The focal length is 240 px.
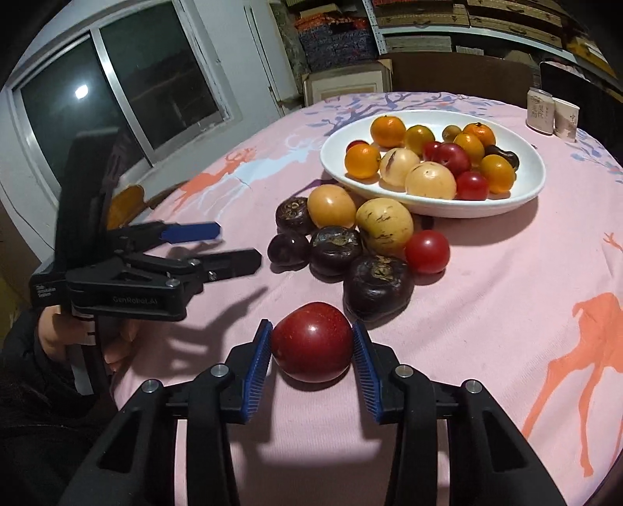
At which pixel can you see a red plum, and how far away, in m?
(312, 341), 0.101 m

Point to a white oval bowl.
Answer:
(522, 195)

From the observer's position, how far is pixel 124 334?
13.5cm

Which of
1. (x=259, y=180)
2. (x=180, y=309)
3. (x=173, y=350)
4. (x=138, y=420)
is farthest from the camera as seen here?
(x=259, y=180)

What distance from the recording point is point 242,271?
0.152 metres

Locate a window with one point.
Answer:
[117, 86]

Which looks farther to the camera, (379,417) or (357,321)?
(357,321)

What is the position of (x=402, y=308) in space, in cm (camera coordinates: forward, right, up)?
(13.9, 5.5, -2.6)

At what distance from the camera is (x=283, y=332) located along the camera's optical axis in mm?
107

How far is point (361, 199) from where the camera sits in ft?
0.630

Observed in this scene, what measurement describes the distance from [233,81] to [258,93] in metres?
0.199

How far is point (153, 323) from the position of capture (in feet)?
0.597

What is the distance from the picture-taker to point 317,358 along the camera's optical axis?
100mm

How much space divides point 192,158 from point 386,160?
1.313 m

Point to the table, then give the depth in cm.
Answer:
[506,311], 11.0 cm

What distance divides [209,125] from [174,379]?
1.506m

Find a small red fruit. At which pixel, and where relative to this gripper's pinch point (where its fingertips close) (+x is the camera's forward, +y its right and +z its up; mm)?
(427, 252), offset (7, 70, 45)

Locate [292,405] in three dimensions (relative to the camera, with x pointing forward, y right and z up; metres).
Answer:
(0.115, -0.011, -0.077)

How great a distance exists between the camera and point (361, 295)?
0.133 meters

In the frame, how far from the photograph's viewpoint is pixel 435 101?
42.3 cm

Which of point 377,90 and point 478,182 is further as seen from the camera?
point 377,90

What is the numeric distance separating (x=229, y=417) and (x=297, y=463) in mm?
64
